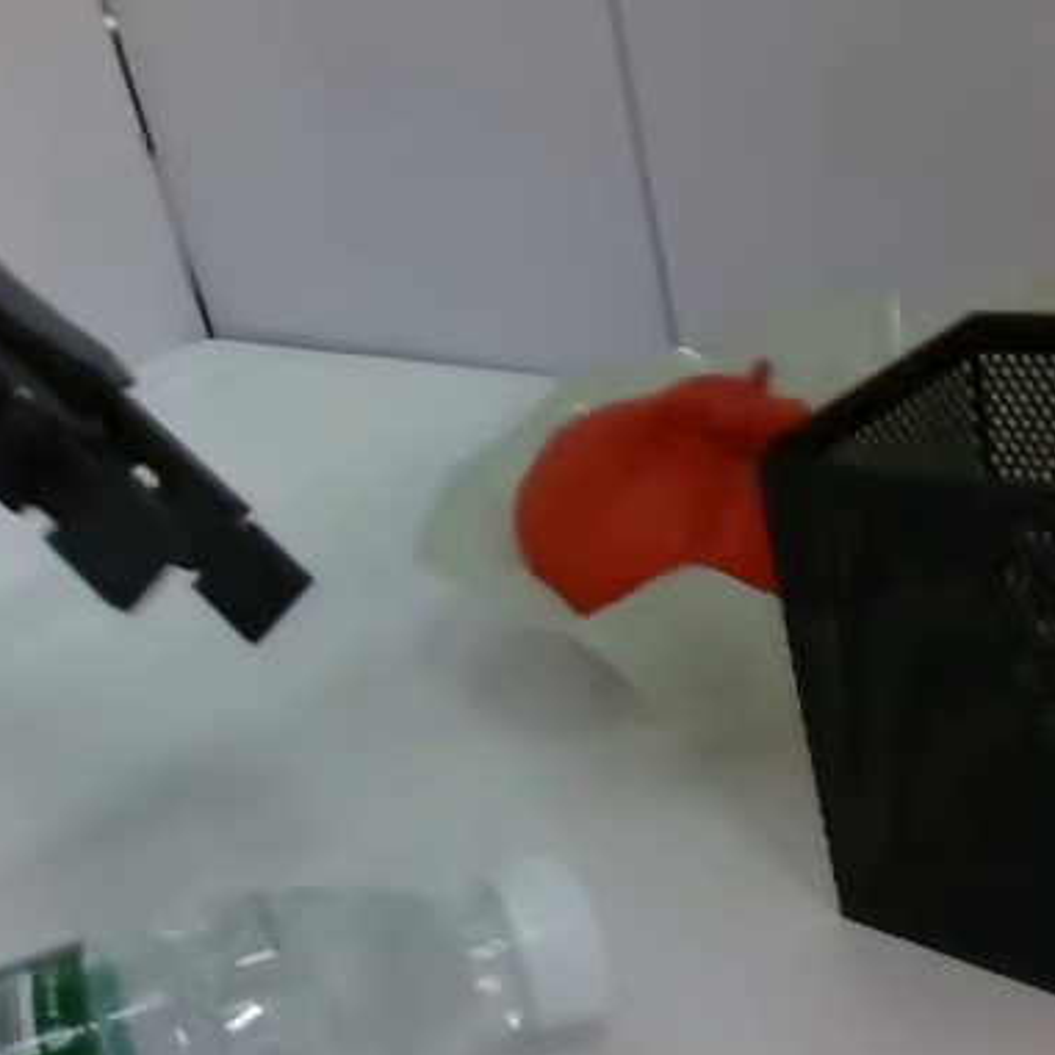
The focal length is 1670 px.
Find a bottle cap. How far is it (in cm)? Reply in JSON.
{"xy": [555, 920], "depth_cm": 33.4}
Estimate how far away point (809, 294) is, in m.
0.603
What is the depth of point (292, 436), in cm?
78.5
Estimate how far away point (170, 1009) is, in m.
0.321
